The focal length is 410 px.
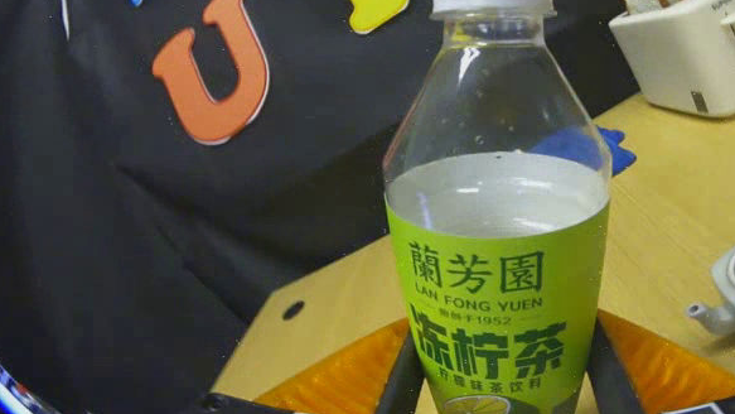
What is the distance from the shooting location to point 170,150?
2.594ft

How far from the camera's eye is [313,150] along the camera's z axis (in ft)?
2.288

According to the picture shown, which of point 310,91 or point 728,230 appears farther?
point 310,91

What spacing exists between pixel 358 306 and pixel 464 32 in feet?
1.565

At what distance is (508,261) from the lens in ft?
0.272

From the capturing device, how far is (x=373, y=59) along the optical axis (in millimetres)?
605

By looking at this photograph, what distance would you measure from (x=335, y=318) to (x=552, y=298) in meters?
0.472

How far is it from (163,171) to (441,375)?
2.807ft

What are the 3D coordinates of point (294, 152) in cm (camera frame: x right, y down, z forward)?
(-13.3, -10.5, 70.8)

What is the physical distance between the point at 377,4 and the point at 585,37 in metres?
0.332

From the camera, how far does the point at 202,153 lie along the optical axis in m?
0.770

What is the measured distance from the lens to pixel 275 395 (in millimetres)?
99

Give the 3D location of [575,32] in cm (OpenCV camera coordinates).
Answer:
(29.3, -29.2, 47.9)

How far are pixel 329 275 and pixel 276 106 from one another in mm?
340

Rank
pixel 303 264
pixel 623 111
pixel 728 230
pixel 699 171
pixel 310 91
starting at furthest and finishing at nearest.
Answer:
pixel 303 264
pixel 310 91
pixel 623 111
pixel 699 171
pixel 728 230

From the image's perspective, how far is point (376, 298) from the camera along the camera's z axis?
1.663ft

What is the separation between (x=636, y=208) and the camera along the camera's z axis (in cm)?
31.4

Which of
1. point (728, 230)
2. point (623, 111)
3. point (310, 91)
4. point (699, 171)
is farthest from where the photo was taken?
point (310, 91)

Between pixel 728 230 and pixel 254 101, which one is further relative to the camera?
pixel 254 101

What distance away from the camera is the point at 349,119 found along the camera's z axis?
2.155 feet

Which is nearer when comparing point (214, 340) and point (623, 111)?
point (623, 111)

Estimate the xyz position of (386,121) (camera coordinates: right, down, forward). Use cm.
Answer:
(2.8, -15.5, 64.1)

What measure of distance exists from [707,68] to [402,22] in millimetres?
449
